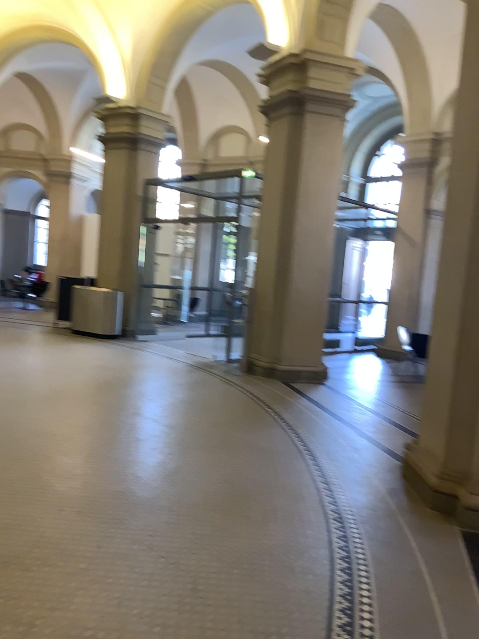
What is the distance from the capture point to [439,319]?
3.74 metres

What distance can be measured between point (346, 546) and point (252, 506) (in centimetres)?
68

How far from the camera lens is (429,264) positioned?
4.09 m

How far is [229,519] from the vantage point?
3271 mm

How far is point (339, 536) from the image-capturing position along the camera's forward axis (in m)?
3.18

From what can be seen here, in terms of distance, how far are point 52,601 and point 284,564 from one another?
117 centimetres

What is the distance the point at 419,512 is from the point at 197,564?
1.67 m

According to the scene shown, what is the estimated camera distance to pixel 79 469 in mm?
3852

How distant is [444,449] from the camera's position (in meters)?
3.76

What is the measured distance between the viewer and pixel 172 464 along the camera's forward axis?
161 inches

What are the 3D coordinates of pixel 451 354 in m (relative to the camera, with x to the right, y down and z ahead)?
(1.45, 0.29, 3.62)

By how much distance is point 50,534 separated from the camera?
9.61 feet

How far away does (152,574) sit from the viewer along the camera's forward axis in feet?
8.65

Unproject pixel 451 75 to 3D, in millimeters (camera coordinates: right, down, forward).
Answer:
(1599, -1783, 3980)

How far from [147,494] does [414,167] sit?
10.6 feet

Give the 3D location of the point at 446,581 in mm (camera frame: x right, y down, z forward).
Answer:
(1099, 1420, 2799)

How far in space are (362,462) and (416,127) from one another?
2.76 m
